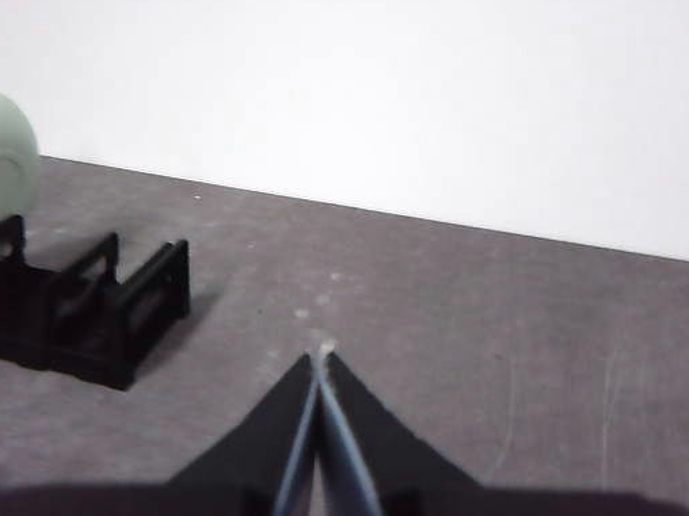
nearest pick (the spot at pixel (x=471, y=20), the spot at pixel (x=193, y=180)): the spot at pixel (x=471, y=20)
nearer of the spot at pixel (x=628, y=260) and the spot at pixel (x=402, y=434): the spot at pixel (x=402, y=434)
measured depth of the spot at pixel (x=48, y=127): 33.6 in
